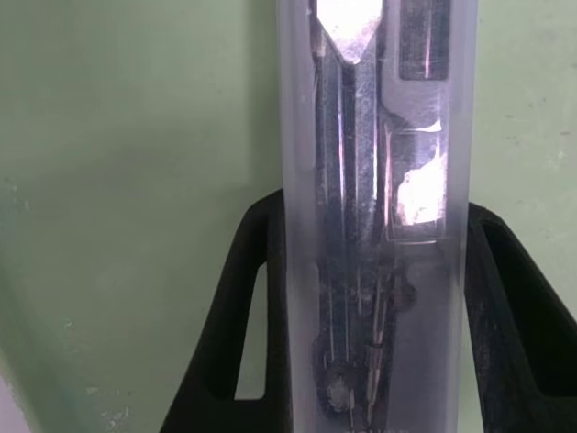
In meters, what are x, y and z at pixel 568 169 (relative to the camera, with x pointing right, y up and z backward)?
(0.058, 0.010, -0.119)

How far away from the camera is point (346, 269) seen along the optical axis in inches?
5.43

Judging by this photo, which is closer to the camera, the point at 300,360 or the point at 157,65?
the point at 157,65

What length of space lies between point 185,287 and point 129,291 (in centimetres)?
1.2

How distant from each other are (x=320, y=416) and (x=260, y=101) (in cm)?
7.9

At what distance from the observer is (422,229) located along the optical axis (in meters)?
0.135

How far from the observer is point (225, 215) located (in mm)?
126

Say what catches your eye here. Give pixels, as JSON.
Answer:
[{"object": "clear plastic compass case", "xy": [376, 207]}]

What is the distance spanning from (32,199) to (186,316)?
4.1 cm

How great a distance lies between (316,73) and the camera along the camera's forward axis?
130 mm

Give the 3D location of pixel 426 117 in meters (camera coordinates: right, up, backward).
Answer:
(0.031, 0.022, -0.130)

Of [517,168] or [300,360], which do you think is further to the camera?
[300,360]

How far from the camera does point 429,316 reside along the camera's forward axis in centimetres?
13.9

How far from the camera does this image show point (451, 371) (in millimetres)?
142

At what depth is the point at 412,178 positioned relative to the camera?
13.3 centimetres

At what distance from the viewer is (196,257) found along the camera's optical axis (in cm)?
12.8
